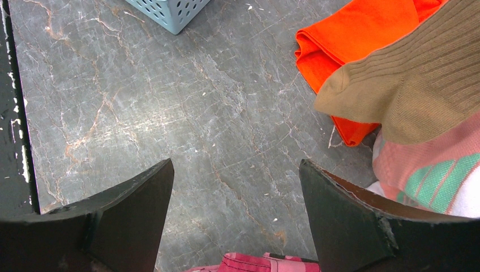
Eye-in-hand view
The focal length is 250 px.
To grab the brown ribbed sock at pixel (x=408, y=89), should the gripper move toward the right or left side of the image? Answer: right
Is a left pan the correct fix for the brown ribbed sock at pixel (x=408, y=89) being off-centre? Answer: no
